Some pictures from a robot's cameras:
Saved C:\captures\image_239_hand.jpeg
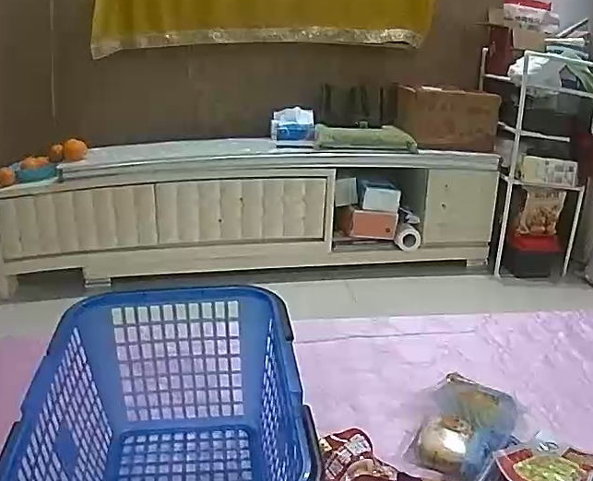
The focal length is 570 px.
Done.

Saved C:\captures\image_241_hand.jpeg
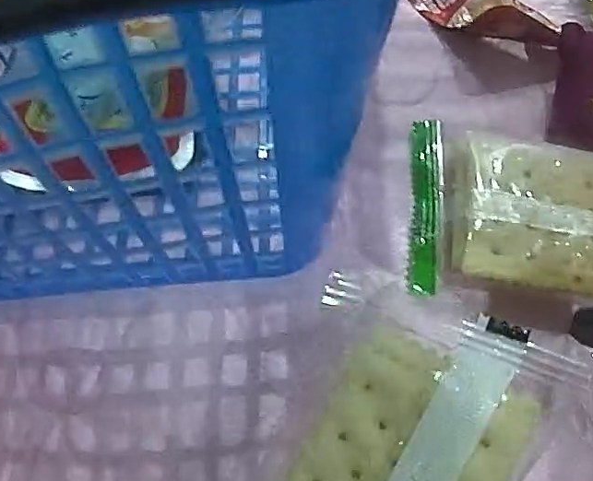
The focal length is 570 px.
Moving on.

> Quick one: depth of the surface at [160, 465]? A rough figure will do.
16 cm
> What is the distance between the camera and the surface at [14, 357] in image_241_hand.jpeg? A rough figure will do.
18 cm
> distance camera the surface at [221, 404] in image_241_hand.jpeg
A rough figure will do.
17 cm
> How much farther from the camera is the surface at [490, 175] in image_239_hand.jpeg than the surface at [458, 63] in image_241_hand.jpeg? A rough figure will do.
164 cm
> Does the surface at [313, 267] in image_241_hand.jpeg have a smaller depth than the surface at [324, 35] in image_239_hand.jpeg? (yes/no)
yes
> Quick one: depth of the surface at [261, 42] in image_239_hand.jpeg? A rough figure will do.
193 cm
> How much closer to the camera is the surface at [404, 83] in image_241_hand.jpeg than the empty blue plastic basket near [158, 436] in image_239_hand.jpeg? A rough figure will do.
26 cm
